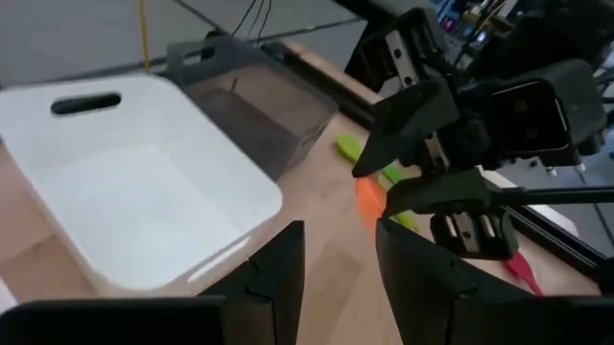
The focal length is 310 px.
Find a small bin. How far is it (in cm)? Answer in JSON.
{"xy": [270, 110], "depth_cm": 47.9}
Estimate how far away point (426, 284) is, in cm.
6.9
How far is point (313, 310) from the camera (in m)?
0.286
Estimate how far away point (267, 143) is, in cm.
33.9
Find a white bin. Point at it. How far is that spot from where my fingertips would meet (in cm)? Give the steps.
Where the fingertips would meet: pixel (338, 229), depth ~ 11.0 cm
White bin: pixel (160, 201), depth ~ 30.0 cm
Forward = object depth - fingertip depth = 30.0 - 11.0 = 19.0 cm
Right of the fingertips ~ -15.5 cm
Down from the fingertips ~ 0.7 cm
Straight-line distance = sqrt(forward**2 + right**2 + down**2) = sqrt(19.0**2 + (-15.5)**2 + 0.7**2) = 24.5 cm
